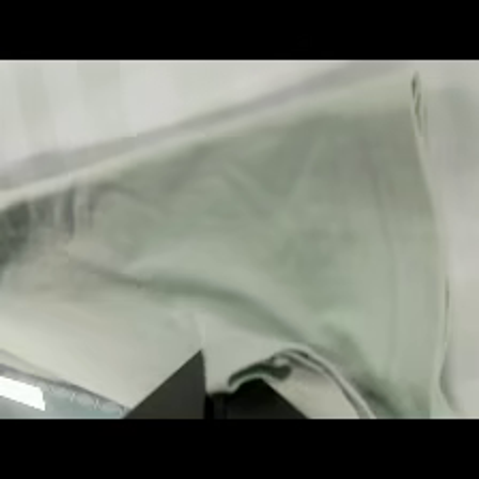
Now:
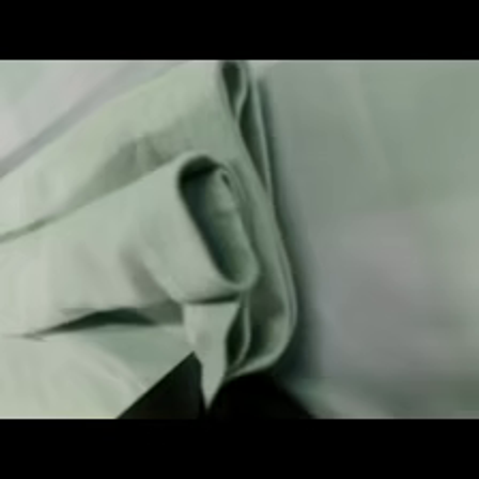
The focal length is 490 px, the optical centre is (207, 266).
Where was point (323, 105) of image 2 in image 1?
out of view
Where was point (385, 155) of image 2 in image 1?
out of view
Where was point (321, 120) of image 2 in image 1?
out of view
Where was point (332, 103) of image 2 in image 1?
out of view
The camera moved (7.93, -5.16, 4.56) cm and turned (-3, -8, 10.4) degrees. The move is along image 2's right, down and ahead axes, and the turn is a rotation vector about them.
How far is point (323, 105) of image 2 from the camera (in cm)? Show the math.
Same point in image 1: out of view, so can't triangulate
Depth ≈ 12.2 cm
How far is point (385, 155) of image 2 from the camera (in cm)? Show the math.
Same point in image 1: out of view, so can't triangulate
Depth ≈ 11.6 cm
